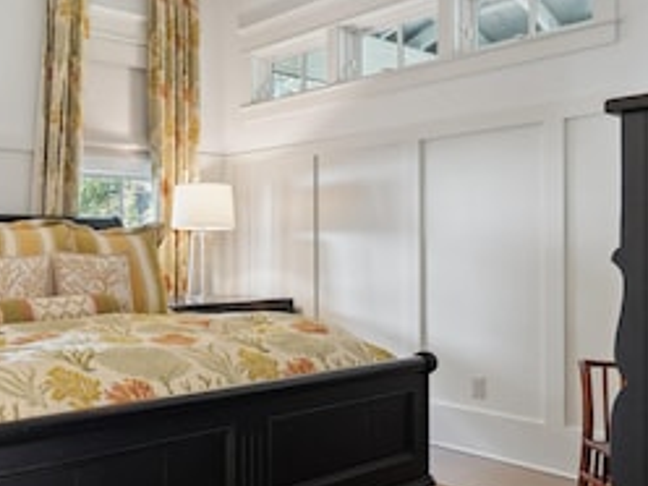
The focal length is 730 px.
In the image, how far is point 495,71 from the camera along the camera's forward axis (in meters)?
4.22

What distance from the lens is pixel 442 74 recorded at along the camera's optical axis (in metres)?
4.37

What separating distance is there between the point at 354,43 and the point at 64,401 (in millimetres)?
3610

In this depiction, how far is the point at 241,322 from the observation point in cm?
305

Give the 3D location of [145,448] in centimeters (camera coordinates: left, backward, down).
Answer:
(53, -209, 61)

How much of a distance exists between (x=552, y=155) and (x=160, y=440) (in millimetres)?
2619

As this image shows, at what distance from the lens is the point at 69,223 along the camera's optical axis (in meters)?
3.83

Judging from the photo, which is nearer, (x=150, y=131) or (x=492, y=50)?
(x=492, y=50)

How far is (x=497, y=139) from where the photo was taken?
4211mm

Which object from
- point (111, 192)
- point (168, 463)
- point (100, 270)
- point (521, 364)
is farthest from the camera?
point (111, 192)

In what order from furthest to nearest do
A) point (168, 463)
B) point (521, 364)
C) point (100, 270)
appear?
point (521, 364)
point (100, 270)
point (168, 463)

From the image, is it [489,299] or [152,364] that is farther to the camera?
[489,299]

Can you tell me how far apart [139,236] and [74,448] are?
2193 millimetres

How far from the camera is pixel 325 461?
275 cm

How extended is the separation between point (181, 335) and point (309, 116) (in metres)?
2.68

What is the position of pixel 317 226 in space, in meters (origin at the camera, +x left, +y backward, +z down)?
(0.08, -4.94, -0.11)

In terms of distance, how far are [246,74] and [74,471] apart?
3.96 meters

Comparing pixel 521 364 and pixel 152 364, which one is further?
pixel 521 364

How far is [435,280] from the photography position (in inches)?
174

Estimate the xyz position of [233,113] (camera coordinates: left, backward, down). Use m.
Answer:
(0.69, -5.48, -0.96)

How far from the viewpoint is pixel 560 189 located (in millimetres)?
3969

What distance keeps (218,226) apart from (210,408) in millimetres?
2554

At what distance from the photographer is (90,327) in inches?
109
